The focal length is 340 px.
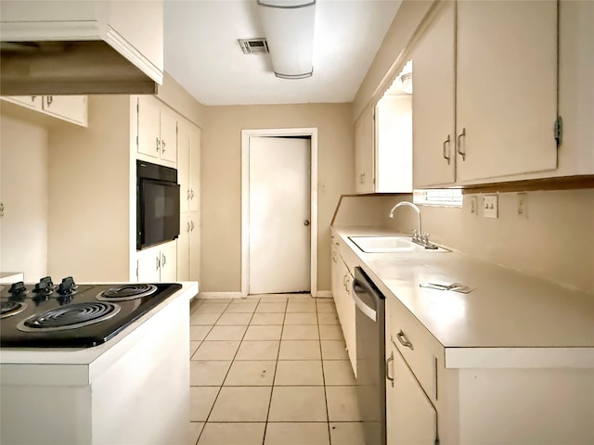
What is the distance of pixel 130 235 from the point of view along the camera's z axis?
8.55 ft

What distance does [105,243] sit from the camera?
8.50 feet

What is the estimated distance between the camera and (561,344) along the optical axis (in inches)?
29.8

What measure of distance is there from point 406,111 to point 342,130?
145 cm

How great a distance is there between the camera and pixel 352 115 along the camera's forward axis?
4.16 meters

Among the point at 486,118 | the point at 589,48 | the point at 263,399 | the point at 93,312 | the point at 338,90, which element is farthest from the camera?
the point at 338,90

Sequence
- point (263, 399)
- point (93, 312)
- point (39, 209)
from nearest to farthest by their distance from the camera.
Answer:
point (93, 312), point (263, 399), point (39, 209)

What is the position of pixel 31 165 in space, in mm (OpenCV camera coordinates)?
(-1907, -409, 2422)

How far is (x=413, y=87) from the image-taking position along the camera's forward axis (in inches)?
76.1

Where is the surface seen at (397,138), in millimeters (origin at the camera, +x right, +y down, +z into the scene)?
(862, -719, 2893)

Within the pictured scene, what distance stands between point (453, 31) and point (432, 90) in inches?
11.0

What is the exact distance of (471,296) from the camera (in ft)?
3.70

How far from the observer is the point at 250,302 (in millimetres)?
4191

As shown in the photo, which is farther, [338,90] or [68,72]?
[338,90]

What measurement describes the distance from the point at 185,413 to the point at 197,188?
318 cm

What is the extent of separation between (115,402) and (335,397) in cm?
160

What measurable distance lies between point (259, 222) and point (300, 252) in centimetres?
67

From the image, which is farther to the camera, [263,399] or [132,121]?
[132,121]

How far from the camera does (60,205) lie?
2.60m

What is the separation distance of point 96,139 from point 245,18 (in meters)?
1.45

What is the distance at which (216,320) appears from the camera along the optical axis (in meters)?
3.55

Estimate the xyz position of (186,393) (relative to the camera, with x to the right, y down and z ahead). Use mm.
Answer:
(-455, 703, 1387)

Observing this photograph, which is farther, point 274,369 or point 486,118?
point 274,369
